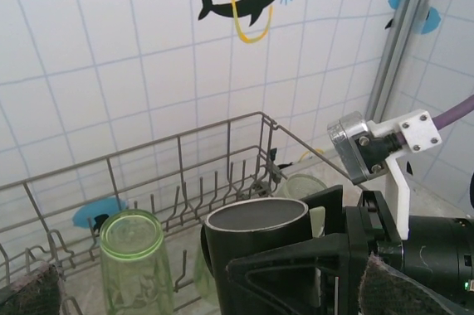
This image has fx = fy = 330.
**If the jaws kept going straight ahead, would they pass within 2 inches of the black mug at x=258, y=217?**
no

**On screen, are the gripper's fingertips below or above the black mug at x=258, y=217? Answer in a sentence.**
In the 2D image, the gripper's fingertips are below the black mug at x=258, y=217.

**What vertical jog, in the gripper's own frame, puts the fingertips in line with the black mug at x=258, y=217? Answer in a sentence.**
Go 2.7 inches down.

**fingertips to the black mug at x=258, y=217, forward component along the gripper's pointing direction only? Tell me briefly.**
About 4.9 inches, forward only.

